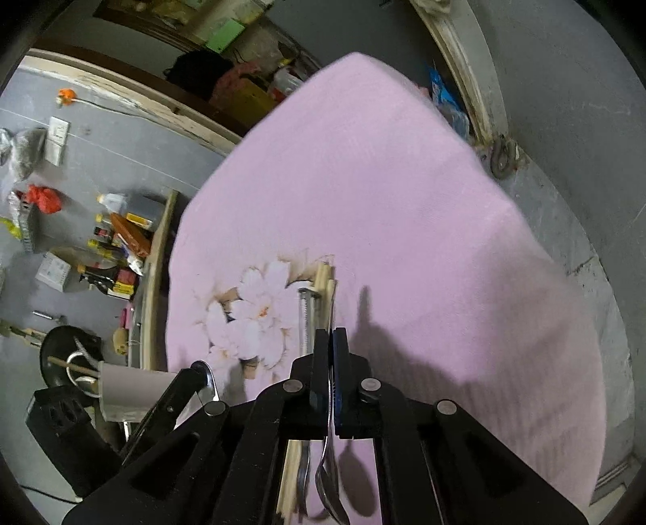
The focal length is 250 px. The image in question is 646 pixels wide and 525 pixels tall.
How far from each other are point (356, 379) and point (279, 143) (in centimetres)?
26.7

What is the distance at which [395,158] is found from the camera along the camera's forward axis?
15.3 cm

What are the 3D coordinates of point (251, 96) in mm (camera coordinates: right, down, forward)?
(-428, -1023, 1138)

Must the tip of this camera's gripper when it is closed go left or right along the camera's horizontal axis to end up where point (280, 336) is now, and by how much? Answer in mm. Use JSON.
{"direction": "left", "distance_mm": 33}

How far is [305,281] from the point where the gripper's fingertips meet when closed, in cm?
5.8

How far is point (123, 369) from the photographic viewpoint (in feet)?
0.618

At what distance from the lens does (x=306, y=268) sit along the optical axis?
0.586 feet

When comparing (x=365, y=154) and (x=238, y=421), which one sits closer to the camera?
(x=238, y=421)

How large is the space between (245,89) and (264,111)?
0.630 feet

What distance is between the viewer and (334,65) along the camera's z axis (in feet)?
0.815

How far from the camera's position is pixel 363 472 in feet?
0.340

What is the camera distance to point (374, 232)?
0.150 metres

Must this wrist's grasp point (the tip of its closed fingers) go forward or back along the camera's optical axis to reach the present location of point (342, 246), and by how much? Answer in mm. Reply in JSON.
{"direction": "forward", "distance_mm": 34}

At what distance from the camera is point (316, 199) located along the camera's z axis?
0.191 metres

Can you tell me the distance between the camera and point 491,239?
0.336 ft

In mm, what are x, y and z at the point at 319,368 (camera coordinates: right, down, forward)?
(-2, 36, 88)

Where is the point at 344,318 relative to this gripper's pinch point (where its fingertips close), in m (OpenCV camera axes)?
(0.010, -0.009, 0.016)

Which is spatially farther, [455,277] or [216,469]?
[455,277]

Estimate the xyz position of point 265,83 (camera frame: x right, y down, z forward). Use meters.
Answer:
(-0.381, -1.223, 1.234)

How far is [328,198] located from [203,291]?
7.70 inches

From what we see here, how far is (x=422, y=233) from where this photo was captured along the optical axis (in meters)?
0.128

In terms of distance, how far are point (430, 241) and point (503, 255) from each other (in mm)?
41

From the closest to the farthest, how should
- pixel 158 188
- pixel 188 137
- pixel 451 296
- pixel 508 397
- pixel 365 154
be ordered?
1. pixel 508 397
2. pixel 451 296
3. pixel 365 154
4. pixel 188 137
5. pixel 158 188

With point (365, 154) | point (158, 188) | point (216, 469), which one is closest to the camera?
point (216, 469)

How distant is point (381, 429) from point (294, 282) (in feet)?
0.442

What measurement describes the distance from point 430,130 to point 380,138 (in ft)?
0.134

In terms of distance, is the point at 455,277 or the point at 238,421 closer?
the point at 238,421
